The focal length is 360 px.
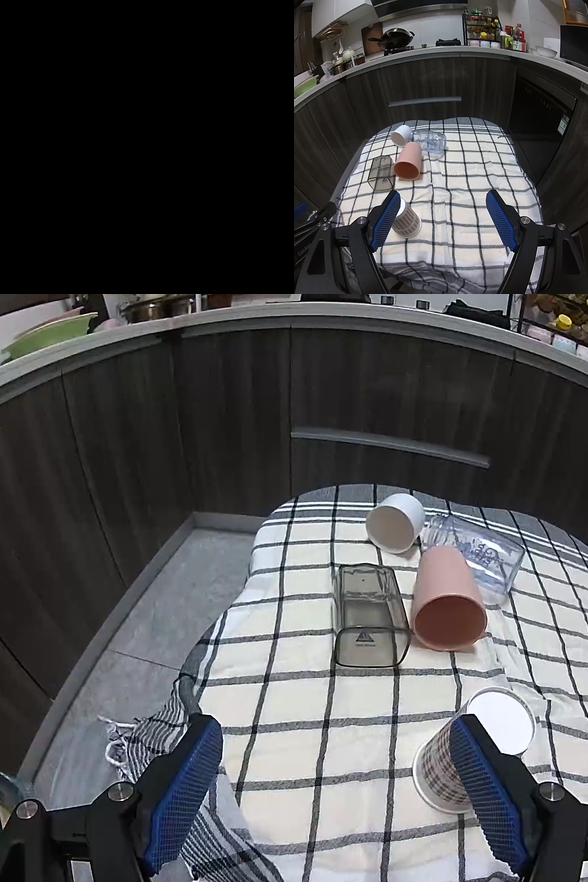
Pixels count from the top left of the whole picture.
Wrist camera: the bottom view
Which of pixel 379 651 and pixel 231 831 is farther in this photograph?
pixel 379 651

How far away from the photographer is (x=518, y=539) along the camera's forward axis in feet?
1.625

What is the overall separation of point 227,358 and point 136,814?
113.1 cm

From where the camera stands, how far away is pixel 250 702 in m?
0.308

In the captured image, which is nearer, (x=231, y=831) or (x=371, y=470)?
(x=231, y=831)

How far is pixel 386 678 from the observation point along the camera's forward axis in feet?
1.054

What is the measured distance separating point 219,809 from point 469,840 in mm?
189

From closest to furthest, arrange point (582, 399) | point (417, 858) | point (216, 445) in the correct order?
point (417, 858) < point (582, 399) < point (216, 445)

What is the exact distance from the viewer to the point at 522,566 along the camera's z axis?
447 millimetres

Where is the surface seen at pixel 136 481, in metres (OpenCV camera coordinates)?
(-0.466, -0.319, 0.964)

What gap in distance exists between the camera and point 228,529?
1355mm

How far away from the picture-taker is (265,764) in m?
0.263

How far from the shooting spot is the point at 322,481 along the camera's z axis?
3.654 ft

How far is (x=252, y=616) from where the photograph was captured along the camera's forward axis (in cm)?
38.5

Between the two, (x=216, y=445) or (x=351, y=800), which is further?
(x=216, y=445)

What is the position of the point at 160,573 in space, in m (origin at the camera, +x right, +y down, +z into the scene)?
(-0.474, -0.058, 1.220)

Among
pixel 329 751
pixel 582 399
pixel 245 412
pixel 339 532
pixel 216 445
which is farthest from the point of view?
pixel 216 445

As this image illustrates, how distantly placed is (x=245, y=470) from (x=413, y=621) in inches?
38.15

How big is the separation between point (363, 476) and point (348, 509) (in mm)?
571

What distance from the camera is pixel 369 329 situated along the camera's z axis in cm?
75.7

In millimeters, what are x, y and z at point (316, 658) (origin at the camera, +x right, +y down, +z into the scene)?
(21, 68, 340)

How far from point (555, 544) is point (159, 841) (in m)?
0.649

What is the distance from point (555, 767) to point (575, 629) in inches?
8.16
